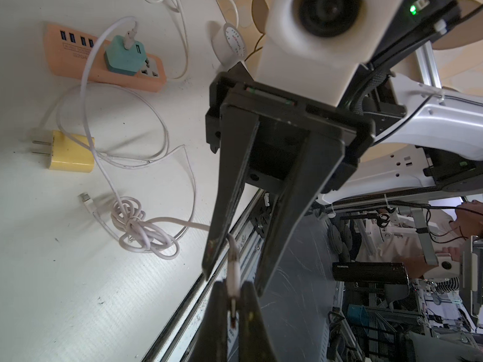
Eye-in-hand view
Question: Need the left-right offset of the yellow plug charger at pixel [72, 157] wrt the fingertips. Give it in inches. Format: JSON Use signs: + is left.
Answer: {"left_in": 7.4}

Question: Tell me the gap between the fingertips and the teal charger at pixel [124, 61]. Give it in inches. Format: JSON
Answer: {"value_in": 12.3}

Question: How do I reposition the tool tip sideways and up or down so it's aimed at the orange power strip at pixel [68, 44]? Give it in inches. Format: JSON Use signs: + is left and up.
Answer: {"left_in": 8.2, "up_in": 4.1}

